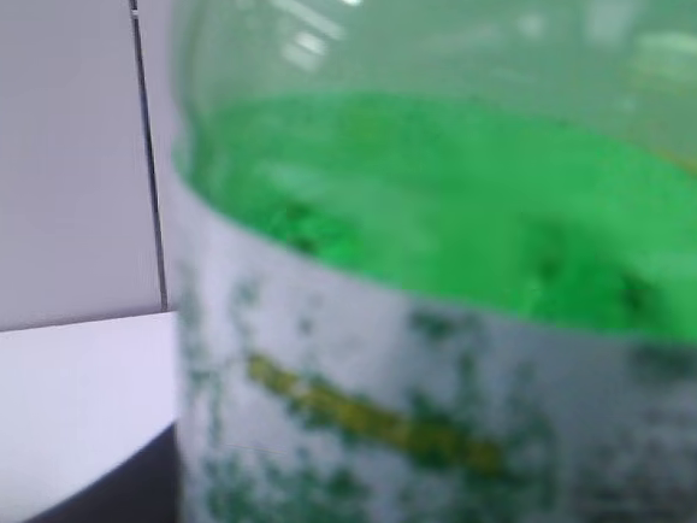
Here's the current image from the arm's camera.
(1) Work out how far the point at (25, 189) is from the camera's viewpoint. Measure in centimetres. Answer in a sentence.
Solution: The point at (25, 189) sits 29.3 cm from the camera.
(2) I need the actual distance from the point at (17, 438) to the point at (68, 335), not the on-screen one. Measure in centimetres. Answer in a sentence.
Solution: A string stretched from the point at (17, 438) to the point at (68, 335) would measure 6.6 cm.
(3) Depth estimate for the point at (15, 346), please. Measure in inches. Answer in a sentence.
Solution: Seen from the camera, the point at (15, 346) lies at a depth of 10.9 in.
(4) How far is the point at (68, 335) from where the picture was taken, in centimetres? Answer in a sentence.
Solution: The point at (68, 335) lies at roughly 28.2 cm from the camera.
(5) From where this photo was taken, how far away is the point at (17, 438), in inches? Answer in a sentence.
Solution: The point at (17, 438) lies at roughly 8.8 in from the camera.
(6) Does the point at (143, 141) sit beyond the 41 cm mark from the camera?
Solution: no
